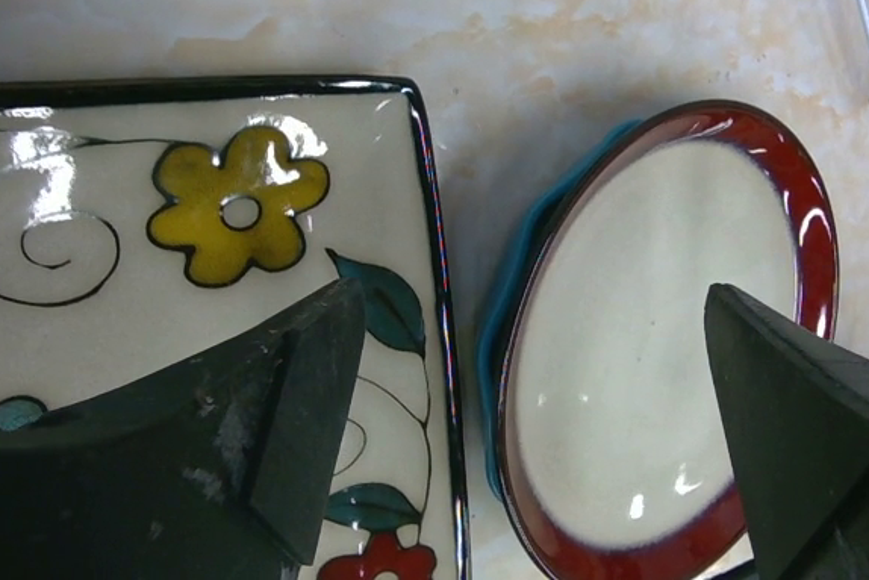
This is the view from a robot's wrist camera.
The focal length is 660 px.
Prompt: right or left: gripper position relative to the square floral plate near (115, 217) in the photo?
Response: right

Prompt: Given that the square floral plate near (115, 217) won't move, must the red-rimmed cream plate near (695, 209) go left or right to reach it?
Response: left

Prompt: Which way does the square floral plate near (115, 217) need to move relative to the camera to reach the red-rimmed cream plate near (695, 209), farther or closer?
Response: farther

